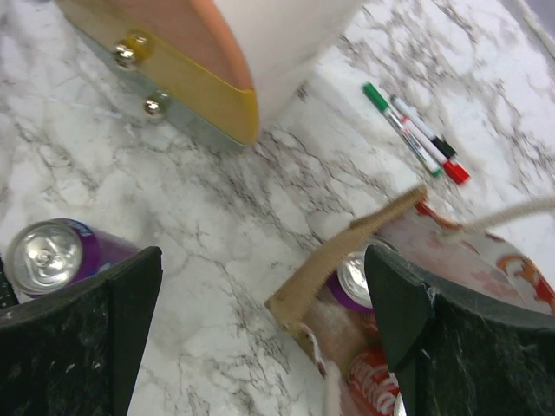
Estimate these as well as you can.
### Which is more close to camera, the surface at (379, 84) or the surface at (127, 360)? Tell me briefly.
The surface at (127, 360) sits closer.

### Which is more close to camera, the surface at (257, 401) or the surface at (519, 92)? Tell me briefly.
The surface at (257, 401) sits closer.

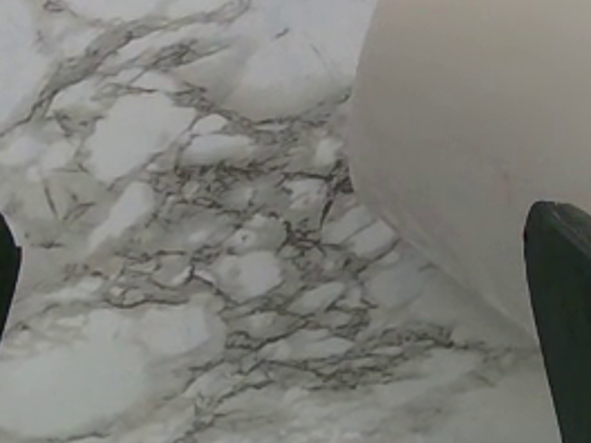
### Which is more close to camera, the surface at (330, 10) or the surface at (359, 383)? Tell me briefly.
The surface at (359, 383) sits closer.

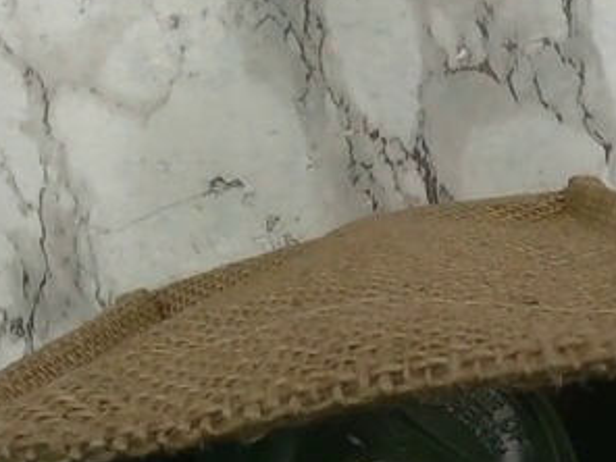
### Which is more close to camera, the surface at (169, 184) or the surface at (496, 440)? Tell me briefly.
The surface at (496, 440) sits closer.

